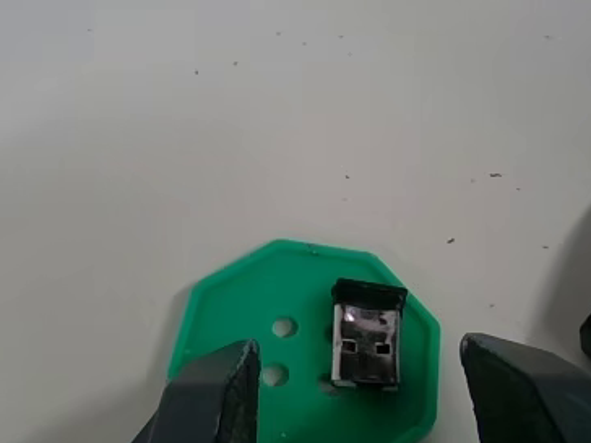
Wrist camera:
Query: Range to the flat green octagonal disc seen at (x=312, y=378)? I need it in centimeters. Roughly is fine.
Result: 11cm from the camera.
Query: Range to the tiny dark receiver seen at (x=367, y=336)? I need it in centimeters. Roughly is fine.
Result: 11cm from the camera.
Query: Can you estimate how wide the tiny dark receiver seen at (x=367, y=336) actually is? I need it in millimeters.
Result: Something like 12mm.
